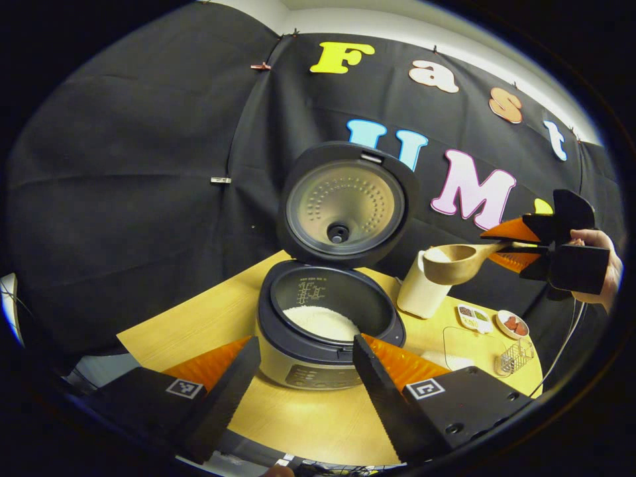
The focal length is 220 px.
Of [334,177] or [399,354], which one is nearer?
[399,354]

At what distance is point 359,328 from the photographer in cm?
38.6

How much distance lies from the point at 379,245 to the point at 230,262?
83.8 cm

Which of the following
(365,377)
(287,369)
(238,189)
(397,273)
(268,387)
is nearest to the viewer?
(365,377)

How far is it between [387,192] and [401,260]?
57.1cm

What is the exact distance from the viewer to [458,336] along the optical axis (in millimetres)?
464

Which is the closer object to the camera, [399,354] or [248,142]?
[399,354]

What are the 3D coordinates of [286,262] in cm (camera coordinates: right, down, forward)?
(-6.2, 5.3, 41.0)

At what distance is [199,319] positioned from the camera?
365 mm

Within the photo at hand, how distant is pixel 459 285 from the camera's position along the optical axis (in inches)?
29.93

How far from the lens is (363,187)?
0.333 metres

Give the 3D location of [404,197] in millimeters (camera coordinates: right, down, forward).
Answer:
(145, -78, 329)

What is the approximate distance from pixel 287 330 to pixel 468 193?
2.811ft

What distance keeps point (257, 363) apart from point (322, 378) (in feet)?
0.460

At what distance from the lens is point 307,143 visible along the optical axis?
83.6 cm

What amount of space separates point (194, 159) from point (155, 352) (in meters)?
0.787

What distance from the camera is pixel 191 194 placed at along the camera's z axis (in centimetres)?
75.5

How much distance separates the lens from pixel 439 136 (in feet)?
2.174

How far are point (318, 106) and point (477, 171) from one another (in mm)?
753

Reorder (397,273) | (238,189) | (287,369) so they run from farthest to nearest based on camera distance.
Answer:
1. (238,189)
2. (397,273)
3. (287,369)

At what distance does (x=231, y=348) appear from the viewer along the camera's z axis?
0.111 meters

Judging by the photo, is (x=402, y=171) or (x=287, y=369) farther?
(x=402, y=171)

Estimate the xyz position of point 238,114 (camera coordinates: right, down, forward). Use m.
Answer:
(-0.372, -0.689, 0.809)
